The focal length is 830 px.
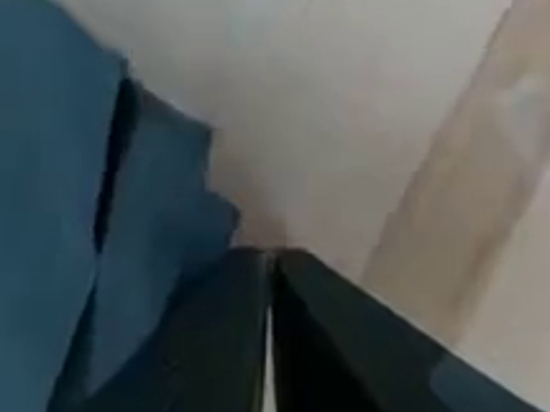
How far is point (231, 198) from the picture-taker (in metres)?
0.116

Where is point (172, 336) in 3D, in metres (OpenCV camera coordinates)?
(-0.010, 0.012, 0.077)

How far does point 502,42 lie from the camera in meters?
0.115

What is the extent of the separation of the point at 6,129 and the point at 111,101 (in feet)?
0.050

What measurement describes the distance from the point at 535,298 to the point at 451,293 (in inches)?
0.47

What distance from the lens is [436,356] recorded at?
75 mm

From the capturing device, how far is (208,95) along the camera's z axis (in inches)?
4.45

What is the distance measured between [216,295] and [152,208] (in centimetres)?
3.0

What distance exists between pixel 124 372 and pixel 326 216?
0.053m

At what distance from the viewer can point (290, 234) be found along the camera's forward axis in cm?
11.8

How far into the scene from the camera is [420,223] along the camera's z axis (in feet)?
0.391

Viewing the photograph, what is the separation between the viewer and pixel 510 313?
123 millimetres

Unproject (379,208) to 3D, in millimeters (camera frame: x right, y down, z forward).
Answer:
(14, 0, 118)

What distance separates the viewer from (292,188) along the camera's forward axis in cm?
11.7

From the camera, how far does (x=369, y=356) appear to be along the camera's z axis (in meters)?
0.075

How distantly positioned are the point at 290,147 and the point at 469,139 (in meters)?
0.025

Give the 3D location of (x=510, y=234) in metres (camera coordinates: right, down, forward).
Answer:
(0.033, 0.004, 0.121)

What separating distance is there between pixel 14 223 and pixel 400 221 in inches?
2.13
